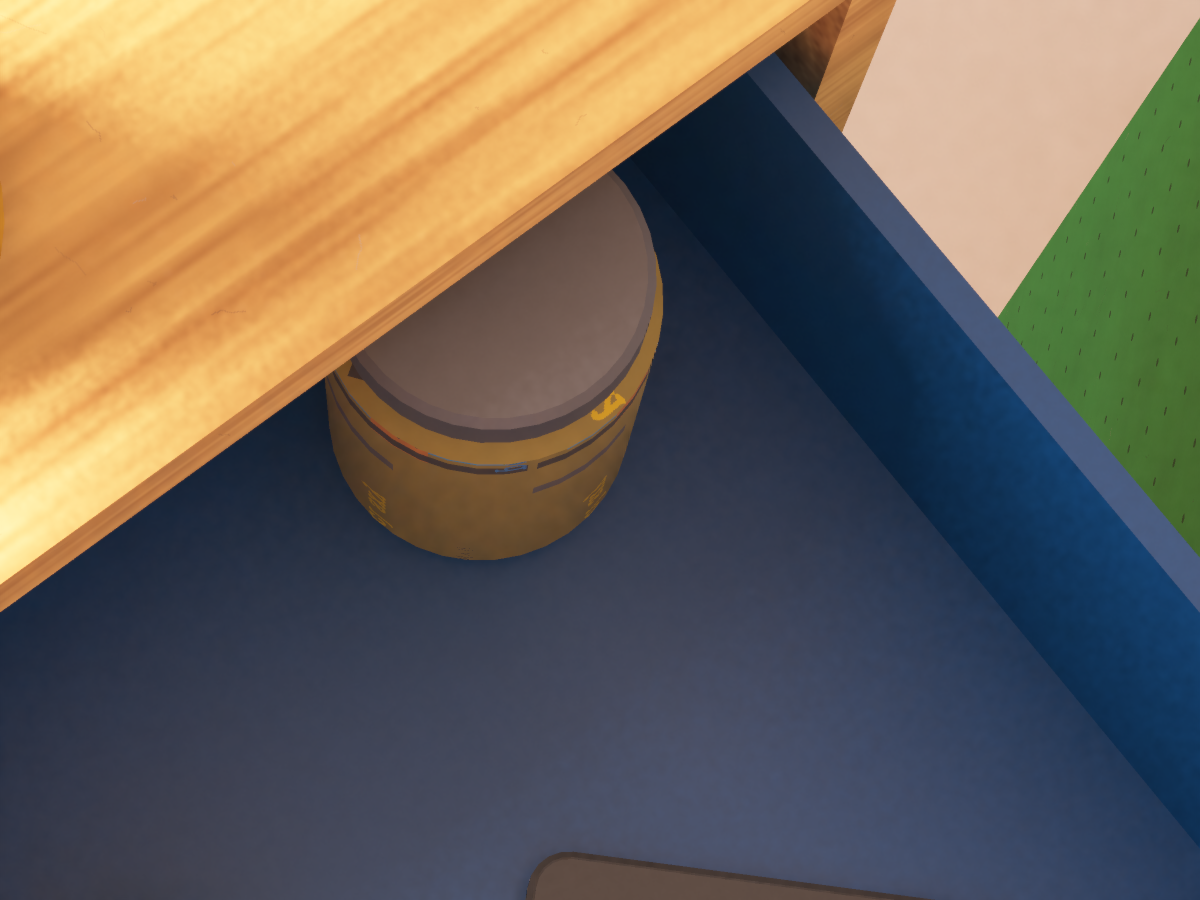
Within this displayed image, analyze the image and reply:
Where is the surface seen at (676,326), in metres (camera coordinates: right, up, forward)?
(0.020, 0.032, 0.740)

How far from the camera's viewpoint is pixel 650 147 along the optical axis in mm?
730

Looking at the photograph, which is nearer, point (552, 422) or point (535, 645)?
point (552, 422)

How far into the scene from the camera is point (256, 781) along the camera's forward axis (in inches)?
27.66

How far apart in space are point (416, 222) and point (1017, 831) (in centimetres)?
24.3

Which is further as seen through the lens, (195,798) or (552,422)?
(195,798)

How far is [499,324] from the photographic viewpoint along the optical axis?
1.999 feet

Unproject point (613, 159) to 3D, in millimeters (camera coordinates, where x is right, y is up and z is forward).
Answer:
(3, 60, 592)

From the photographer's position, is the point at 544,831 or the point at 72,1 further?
the point at 544,831

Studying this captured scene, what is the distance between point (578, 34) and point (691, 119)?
0.351 ft

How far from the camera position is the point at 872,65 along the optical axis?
2164 mm

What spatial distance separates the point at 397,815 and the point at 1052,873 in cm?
16.3

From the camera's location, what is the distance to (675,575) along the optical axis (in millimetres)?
723

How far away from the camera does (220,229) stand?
1.871ft

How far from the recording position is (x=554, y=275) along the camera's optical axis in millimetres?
613

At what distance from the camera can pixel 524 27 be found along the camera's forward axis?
58.6cm

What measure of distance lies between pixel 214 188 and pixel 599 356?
0.300ft
